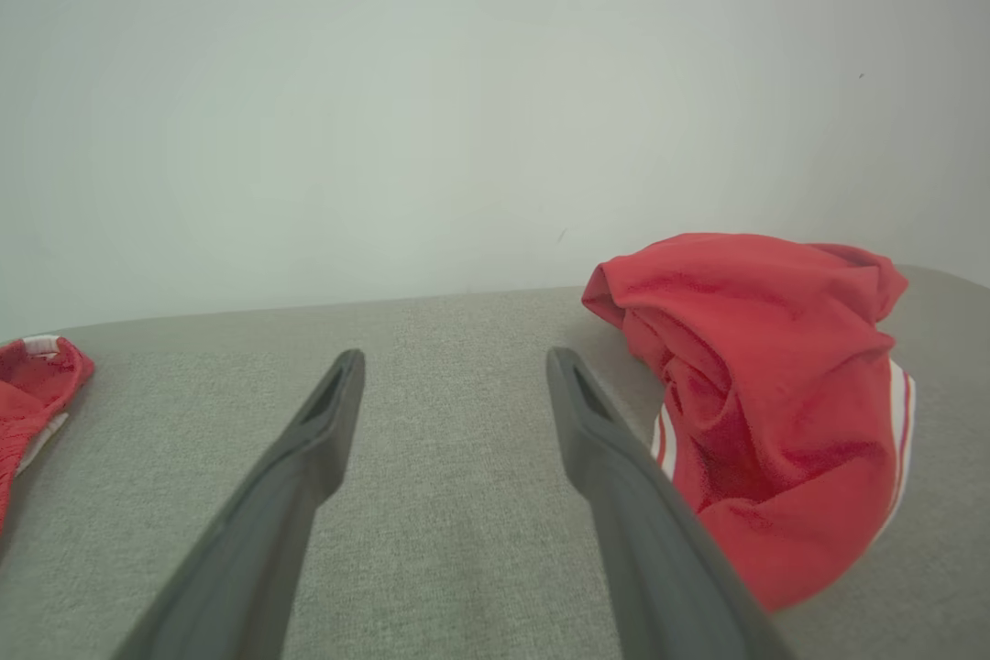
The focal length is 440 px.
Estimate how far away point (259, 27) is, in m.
0.409
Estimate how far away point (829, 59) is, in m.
0.515
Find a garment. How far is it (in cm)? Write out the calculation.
Pixel: (746, 313)
Opposite edges: (719, 234), (862, 552)
Span in the image = √((862 − 719)² + (552 − 234)²) = 349 px
Physical span ≈ 16.7 cm
Distance from the camera = focal length × physical span ÷ span in the image = 440 × 16.7 ÷ 349 = 21.1 cm
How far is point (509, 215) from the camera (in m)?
0.548
